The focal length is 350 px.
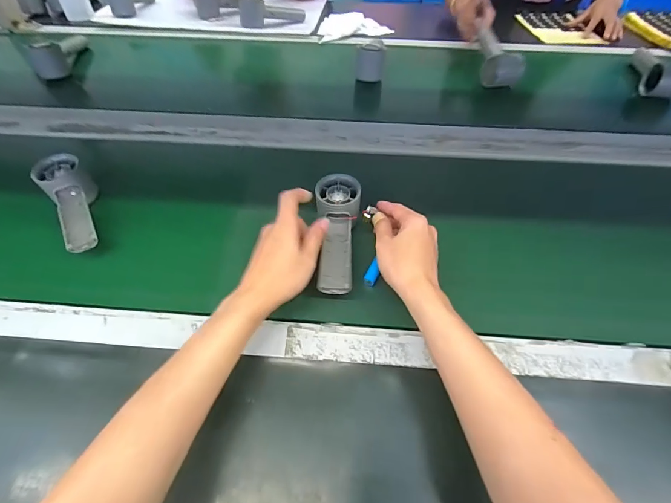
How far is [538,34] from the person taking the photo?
2.747ft

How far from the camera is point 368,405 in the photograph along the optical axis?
33.5cm

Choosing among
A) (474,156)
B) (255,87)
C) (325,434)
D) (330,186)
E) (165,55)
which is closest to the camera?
(325,434)

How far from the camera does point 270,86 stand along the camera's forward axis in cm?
110.0

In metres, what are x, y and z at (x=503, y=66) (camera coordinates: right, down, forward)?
(0.308, -0.340, 0.646)

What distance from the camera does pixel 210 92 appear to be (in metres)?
1.003

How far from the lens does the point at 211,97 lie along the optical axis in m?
1.008

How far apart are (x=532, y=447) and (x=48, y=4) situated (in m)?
1.290

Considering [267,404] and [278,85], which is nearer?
[267,404]

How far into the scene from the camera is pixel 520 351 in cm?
36.7

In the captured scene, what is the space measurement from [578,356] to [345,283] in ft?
0.832

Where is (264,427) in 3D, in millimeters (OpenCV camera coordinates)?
(-67, 166, 331)

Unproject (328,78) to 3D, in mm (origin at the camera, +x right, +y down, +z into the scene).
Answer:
(-23, -615, 1253)

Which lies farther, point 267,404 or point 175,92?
point 175,92

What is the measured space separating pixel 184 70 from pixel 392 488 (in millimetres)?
1053

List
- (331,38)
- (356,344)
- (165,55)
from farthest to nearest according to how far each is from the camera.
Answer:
(165,55)
(331,38)
(356,344)

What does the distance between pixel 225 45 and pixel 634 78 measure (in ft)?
3.071

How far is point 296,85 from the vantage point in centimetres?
124.5

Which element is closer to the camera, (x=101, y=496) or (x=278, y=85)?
(x=101, y=496)

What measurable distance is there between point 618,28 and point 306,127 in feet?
2.574

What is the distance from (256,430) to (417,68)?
868 millimetres

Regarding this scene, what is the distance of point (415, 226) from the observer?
371mm

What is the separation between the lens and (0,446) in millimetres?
488
